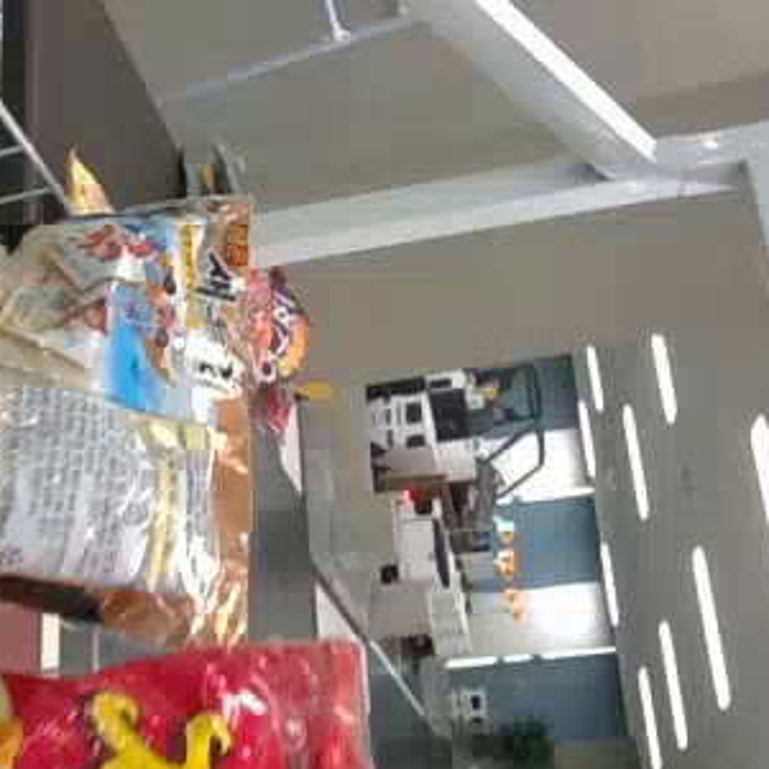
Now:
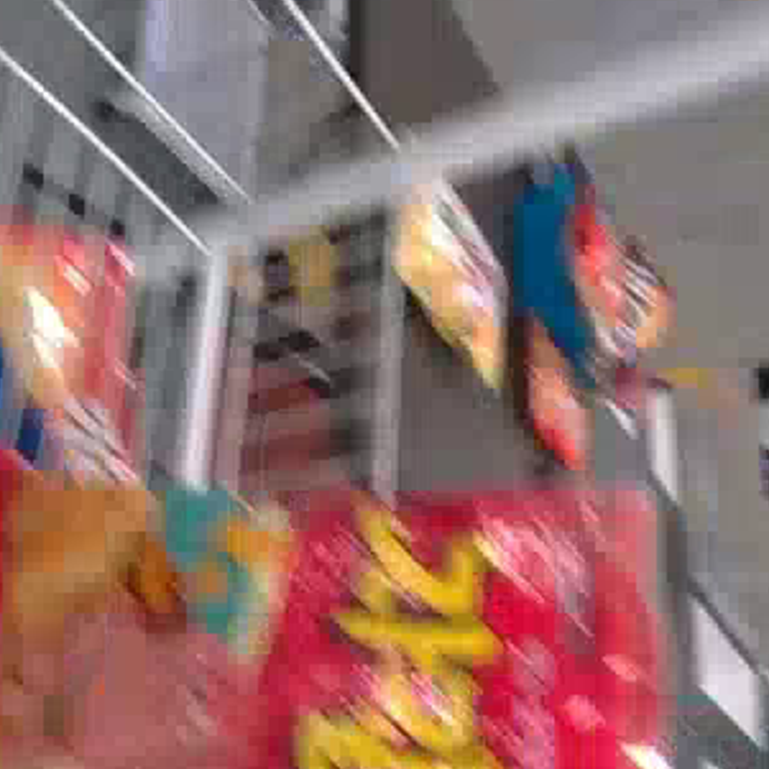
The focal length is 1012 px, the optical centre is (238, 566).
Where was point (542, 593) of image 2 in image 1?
[268, 762]
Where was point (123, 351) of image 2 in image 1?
out of view
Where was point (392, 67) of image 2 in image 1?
[50, 79]
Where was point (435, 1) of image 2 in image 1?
[92, 11]
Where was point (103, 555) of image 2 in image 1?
out of view
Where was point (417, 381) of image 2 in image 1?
hidden
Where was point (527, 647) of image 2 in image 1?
out of view
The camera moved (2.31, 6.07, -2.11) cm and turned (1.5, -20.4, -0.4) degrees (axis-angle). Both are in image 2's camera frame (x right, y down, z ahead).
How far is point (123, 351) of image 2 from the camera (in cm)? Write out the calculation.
Same point in image 1: out of view, so can't triangulate
Depth by eye: about 42.9 cm
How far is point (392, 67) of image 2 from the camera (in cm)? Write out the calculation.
Same point in image 1: (50, 79)
Lens distortion: small
With the camera's turn undone = (50, 79) rotated by (-1.5, 20.4, 0.4) degrees = (418, 112)
Disparity in y = 112 - 67 = 45 px
Pixels from centre = 112 - 566 = -454 px
Depth = (focal length * move down - pixels from centre * move ahead) / disparity = (1012 * 6.07 - (-454) * (-2.11)) / 45 = (6142.84 - 957.94) / 45 = 5184.9 / 45 = 115.2 cm
